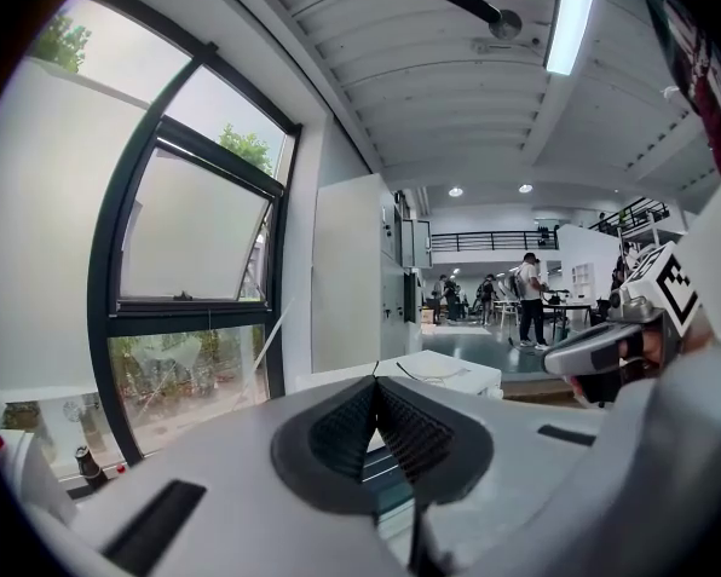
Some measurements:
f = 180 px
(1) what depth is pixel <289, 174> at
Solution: 114.7 centimetres.
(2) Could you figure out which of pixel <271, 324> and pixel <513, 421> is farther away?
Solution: Pixel <271, 324>.
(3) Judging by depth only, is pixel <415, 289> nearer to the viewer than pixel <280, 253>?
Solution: No.
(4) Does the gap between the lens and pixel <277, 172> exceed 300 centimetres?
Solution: No.
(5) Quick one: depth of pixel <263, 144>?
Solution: 103.1 centimetres.
